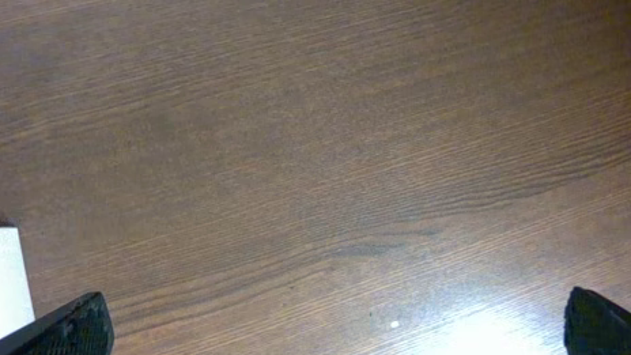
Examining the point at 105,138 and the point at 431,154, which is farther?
the point at 431,154

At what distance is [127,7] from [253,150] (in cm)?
16.4

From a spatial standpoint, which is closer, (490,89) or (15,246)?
(15,246)

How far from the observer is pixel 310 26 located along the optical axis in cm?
39.1

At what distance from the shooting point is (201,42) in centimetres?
37.7

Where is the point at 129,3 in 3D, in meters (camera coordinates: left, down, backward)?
(0.159, -0.150, -0.373)

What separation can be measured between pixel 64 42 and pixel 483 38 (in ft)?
1.222

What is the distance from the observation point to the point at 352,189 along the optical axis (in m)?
0.380

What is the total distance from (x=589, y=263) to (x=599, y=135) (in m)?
0.122

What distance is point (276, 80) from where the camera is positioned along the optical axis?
15.03 inches

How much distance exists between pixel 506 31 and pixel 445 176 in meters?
0.157

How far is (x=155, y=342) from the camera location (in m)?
0.348

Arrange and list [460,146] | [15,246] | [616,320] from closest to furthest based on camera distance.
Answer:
[616,320] → [15,246] → [460,146]

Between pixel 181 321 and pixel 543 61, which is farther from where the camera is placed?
pixel 543 61

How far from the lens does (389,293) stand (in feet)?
1.228

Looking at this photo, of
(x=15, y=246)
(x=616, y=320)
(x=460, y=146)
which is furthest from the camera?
(x=460, y=146)

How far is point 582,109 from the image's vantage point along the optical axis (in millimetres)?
415

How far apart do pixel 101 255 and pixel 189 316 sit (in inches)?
3.31

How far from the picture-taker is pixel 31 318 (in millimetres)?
335

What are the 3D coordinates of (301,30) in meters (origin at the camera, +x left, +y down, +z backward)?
(0.012, -0.132, -0.390)

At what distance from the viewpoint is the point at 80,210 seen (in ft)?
1.152

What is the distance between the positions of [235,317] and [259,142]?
0.470 ft

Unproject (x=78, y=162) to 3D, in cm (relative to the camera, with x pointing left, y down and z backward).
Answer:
(19.0, -1.2, -35.4)
